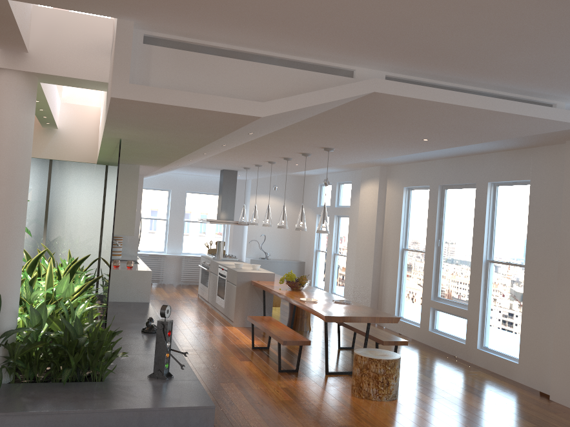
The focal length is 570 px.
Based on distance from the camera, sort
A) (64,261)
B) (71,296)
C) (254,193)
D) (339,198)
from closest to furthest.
(71,296)
(64,261)
(339,198)
(254,193)

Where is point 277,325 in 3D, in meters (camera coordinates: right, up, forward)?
(-0.09, -1.35, 6.91)

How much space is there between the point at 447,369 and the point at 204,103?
16.5 feet

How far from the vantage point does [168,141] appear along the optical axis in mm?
4976

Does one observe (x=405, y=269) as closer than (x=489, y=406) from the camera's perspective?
No

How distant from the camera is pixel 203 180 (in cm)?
1334

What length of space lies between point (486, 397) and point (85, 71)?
4.89 metres

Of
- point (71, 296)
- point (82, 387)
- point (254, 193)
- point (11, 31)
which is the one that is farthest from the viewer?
point (254, 193)

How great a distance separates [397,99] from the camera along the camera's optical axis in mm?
3835

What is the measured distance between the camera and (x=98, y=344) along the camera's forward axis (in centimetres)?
421

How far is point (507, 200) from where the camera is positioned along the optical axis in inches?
282

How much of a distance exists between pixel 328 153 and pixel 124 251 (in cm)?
484

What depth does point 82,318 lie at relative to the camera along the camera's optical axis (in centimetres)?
484

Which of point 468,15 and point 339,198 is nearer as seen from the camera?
point 468,15

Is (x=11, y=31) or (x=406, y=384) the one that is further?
(x=406, y=384)

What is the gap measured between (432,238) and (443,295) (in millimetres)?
836

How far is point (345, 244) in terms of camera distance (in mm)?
11507

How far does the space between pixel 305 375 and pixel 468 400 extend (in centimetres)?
169

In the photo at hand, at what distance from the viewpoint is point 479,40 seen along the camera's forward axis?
10.2 feet

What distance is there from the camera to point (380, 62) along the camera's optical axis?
12.0 feet

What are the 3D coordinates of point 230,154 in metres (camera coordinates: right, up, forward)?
(-0.77, 0.83, 8.07)

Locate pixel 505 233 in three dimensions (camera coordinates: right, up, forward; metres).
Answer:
(2.74, -0.24, 7.16)

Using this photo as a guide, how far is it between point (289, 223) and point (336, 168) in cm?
292
